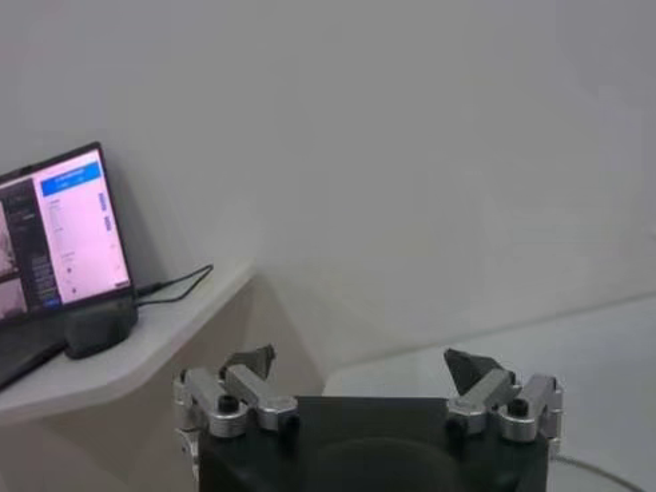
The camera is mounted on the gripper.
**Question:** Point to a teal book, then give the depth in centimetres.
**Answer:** Can't see any teal book.

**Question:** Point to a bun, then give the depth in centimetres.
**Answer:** No bun visible.

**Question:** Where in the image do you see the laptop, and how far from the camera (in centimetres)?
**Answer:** x=30, y=246, 72.1 cm

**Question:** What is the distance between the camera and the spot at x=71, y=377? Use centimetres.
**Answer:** 43.1

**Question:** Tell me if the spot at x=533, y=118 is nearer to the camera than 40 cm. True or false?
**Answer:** False.

